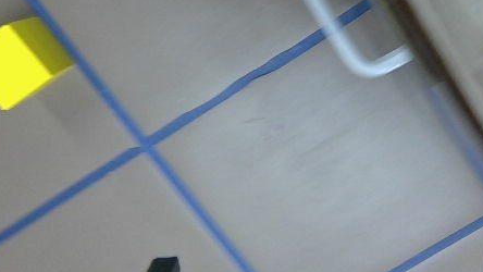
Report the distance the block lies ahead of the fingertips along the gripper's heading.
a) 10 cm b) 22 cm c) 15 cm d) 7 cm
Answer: b) 22 cm
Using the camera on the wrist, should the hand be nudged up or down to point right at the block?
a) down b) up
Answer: b) up
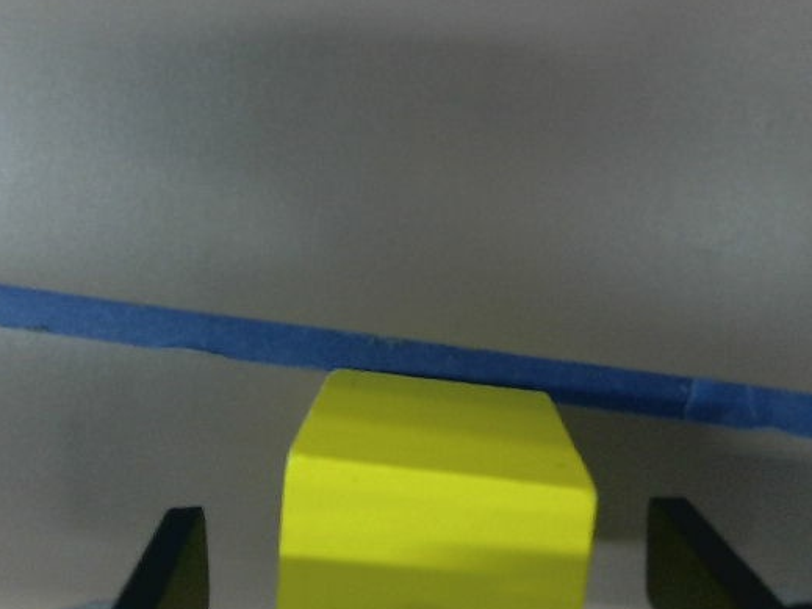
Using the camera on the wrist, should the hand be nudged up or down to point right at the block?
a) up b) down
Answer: a) up
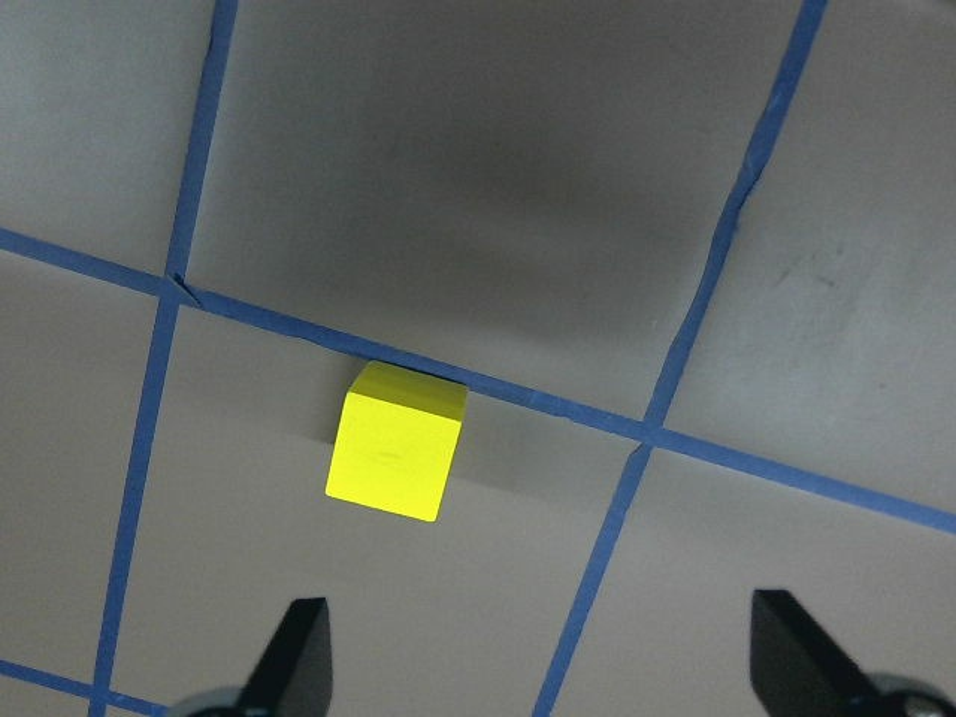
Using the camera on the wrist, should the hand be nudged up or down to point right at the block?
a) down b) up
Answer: b) up
